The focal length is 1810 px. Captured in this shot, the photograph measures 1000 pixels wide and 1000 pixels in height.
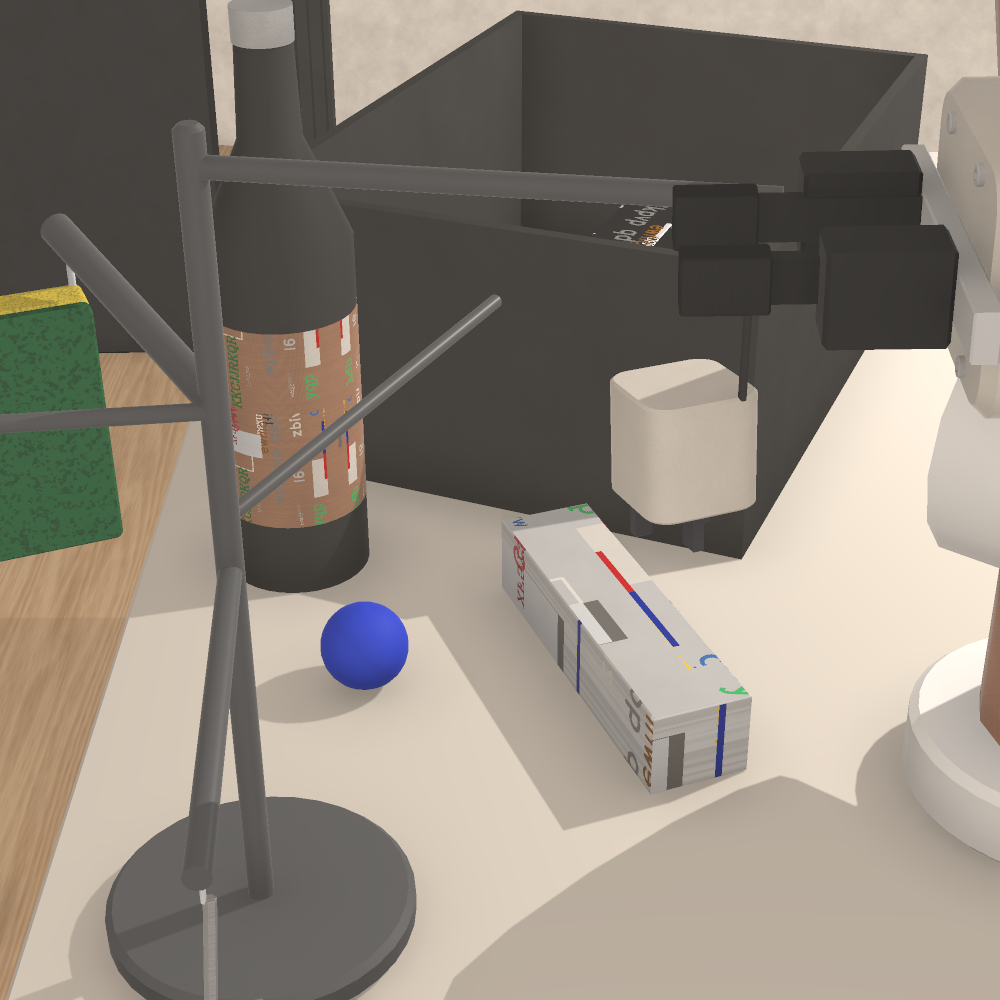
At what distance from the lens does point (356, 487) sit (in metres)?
0.95

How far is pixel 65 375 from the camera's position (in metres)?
0.68

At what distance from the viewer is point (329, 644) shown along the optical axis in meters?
0.86

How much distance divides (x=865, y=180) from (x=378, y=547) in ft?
2.01

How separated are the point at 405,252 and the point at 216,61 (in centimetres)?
323.5

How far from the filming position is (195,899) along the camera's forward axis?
73.3 centimetres

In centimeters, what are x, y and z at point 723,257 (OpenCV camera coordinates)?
(4.7, -5.1, 38.1)

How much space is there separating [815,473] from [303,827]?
0.43 metres

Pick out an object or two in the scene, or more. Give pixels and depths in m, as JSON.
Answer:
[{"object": "ball", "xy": [364, 645], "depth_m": 0.854}, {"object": "bottle", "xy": [288, 328], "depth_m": 0.880}]

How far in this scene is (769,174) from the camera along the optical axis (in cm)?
129.1

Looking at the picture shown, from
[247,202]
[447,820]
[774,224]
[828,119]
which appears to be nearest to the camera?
[774,224]

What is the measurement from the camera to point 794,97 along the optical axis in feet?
4.13

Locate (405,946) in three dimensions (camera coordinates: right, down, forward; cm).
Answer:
(-3.8, 17.9, 72.4)

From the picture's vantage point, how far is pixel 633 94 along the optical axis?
1304 mm

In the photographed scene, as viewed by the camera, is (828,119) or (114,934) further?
(828,119)

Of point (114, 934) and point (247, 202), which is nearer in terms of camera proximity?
point (114, 934)

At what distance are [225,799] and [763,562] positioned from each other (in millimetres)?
331

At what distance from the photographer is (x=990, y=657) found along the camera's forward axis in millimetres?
781
